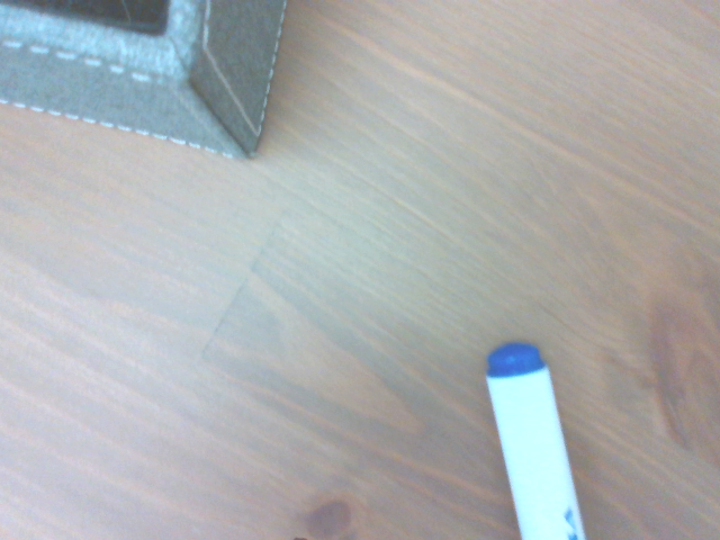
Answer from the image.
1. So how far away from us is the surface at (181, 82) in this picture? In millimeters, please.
120 millimeters
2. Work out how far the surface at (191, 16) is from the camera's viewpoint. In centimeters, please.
11.4 centimeters
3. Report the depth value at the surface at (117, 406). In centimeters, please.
19.2 centimeters
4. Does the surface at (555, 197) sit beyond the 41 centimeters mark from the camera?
No
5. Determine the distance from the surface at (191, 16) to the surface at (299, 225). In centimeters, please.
8.7 centimeters
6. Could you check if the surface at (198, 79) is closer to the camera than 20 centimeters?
Yes
